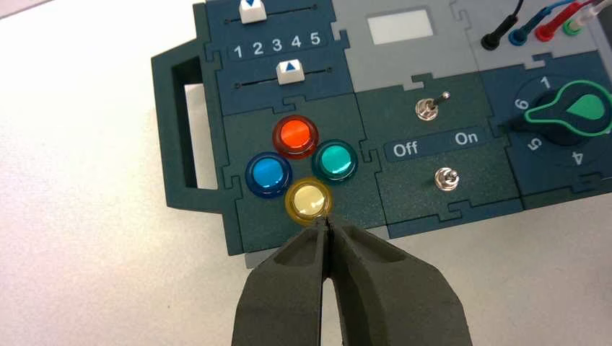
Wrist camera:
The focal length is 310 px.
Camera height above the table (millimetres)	301
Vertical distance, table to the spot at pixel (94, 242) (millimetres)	0
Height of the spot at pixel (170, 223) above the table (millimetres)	0
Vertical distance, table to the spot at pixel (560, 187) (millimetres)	85
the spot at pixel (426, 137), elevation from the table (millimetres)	85
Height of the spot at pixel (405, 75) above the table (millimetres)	84
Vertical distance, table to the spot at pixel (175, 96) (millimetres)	83
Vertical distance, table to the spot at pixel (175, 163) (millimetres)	85
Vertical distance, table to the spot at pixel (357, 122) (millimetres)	85
